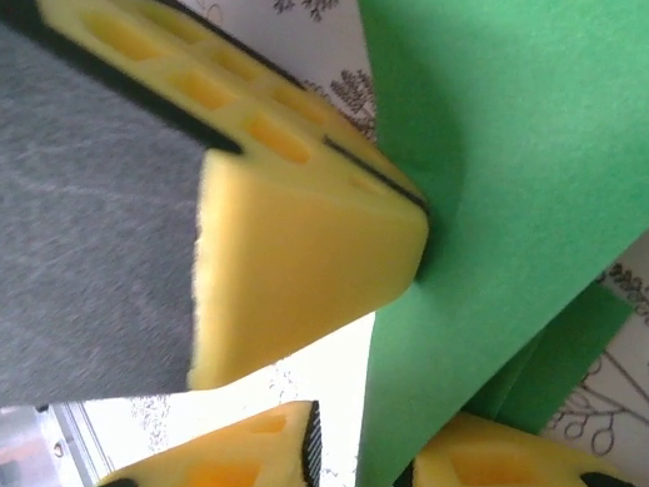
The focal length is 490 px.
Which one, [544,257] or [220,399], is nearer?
[544,257]

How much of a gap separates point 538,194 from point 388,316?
0.04m

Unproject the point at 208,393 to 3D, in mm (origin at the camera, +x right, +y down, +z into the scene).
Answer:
(-38, 49, 164)

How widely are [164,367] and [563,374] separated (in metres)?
0.06

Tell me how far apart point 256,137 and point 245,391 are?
9.6 centimetres

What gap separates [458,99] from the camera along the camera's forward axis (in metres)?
0.07

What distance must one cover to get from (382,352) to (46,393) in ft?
0.17

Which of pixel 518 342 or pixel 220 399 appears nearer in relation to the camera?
pixel 518 342

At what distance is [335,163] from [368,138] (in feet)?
0.08

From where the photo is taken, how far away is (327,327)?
0.244 feet

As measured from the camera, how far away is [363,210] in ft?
0.22

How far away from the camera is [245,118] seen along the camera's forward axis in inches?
2.59

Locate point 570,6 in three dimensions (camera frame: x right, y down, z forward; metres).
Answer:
(0.032, -0.031, 0.061)

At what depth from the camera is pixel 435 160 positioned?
80 mm

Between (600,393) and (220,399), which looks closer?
(600,393)

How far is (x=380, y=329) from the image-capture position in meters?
0.09

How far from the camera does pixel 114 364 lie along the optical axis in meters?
0.07

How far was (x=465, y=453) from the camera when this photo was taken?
0.07 meters

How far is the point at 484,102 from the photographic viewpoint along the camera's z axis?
71 millimetres

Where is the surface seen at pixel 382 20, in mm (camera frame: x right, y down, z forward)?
(10, -38, 83)

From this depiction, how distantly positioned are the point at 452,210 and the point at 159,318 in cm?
4.6

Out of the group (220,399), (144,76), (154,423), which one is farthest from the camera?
(154,423)

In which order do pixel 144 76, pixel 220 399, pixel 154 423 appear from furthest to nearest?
pixel 154 423 > pixel 220 399 > pixel 144 76
